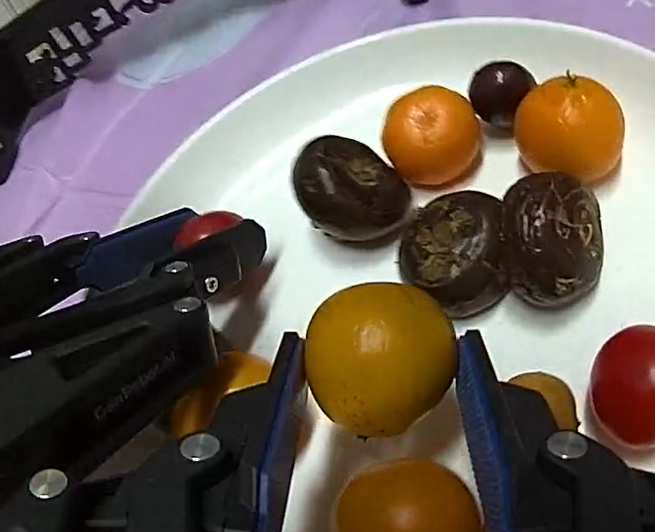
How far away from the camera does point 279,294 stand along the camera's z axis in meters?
0.201

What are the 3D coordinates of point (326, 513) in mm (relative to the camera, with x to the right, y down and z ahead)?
(-2, 75, 146)

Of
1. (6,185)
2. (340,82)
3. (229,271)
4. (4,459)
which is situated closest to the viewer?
(4,459)

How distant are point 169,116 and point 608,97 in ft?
0.899

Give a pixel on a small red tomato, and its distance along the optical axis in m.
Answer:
(647,385), 0.106 m

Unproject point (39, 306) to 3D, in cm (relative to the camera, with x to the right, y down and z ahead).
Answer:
(-10.1, 1.6, 16.5)

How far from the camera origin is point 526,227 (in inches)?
5.47

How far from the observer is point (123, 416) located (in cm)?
10.6

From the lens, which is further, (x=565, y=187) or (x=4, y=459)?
(x=565, y=187)

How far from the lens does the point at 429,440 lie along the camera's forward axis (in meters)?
0.148

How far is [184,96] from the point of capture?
0.341 meters

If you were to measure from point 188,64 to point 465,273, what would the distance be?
308mm

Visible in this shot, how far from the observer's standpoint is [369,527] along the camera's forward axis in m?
0.109

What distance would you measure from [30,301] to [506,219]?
0.515 feet

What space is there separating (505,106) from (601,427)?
0.120 metres

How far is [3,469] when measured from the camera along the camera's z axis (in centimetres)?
8.1

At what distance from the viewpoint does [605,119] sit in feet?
0.505

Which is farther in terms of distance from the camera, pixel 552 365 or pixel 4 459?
pixel 552 365
